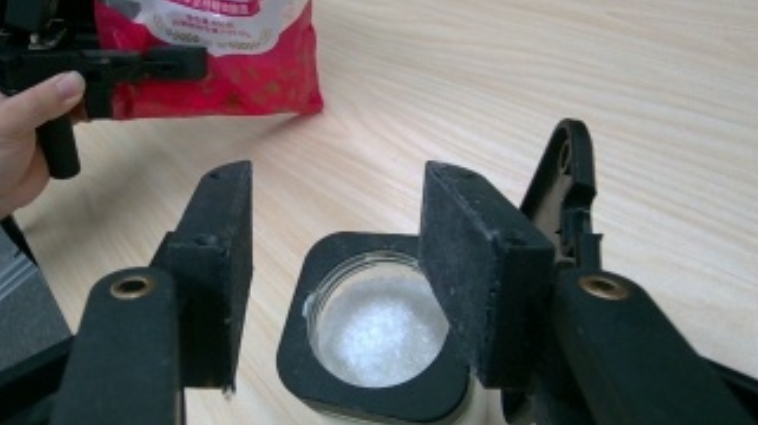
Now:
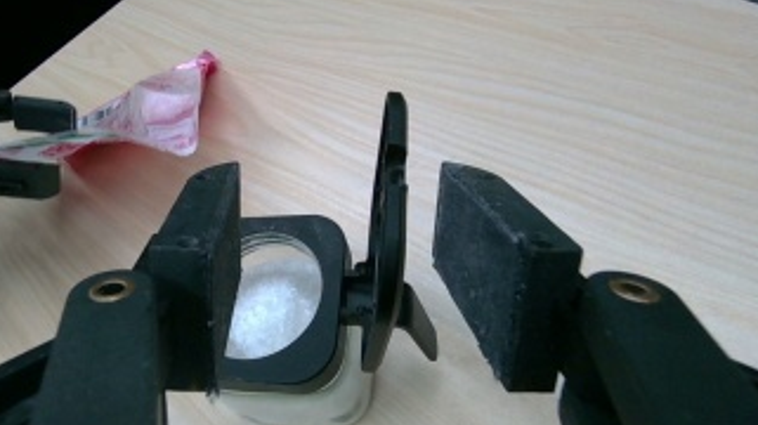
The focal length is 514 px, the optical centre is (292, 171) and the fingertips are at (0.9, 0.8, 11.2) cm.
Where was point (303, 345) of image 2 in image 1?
[427, 381]
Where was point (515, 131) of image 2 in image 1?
[657, 154]
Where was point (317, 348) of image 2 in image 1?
[444, 386]
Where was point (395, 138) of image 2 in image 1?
[584, 177]
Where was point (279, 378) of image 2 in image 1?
[403, 414]
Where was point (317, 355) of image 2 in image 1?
[444, 394]
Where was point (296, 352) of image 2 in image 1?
[419, 387]
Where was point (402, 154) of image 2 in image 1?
[589, 196]
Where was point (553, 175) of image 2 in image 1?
[706, 209]
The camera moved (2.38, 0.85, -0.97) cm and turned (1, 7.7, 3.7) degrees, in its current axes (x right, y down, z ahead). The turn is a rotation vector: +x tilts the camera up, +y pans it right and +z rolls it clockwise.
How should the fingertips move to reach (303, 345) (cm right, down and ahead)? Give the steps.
Match in image 1: (427, 381)
Lens distortion: small
Without the rotation = (427, 381) rotated by (-1, -7.7, -3.7) degrees = (369, 379)
Parallax in x = 369 - 303 = 66 px
Pixels from centre = 369 - 292 = 77 px
Depth = (focal length * move right - pixels from centre * move ahead) / parallax = (514 * 2.38 - 77 * (-0.97)) / 66 = (1223.32 - (-74.69)) / 66 = 1298.01 / 66 = 19.7 cm
Right of the camera = (x - centre x) * depth / focal length = (303 - 292) * 19.7 / 514 = 0.4 cm
Down from the camera = (y - centre y) * depth / focal length = (345 - 171) * 19.7 / 514 = 6.7 cm
From the fingertips = (right, down, depth) - fingertips = (0.4, 6.7, 19.7) - (0.9, 0.8, 11.2) = (-0.5, 5.9, 8.5) cm
Between the fingers? no
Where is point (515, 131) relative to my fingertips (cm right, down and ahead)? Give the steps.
Match in image 1: (657, 154)
Lens distortion: small
Without the rotation = (657, 154) rotated by (-1, -7.7, -3.7) degrees = (560, 144)
Parallax in x = 560 - 515 = 45 px
Pixels from centre = 560 - 292 = 268 px
Depth = (focal length * move right - pixels from centre * move ahead) / parallax = (514 * 2.38 - 268 * (-0.97)) / 45 = (1223.32 - (-259.96)) / 45 = 1483.28 / 45 = 33.0 cm
Right of the camera = (x - centre x) * depth / focal length = (515 - 292) * 33.0 / 514 = 14.3 cm
Down from the camera = (y - centre y) * depth / focal length = (131 - 171) * 33.0 / 514 = -2.6 cm
From the fingertips = (right, down, depth) - fingertips = (14.3, -2.6, 33.0) - (0.9, 0.8, 11.2) = (13.4, -3.4, 21.8) cm
Between the fingers? no
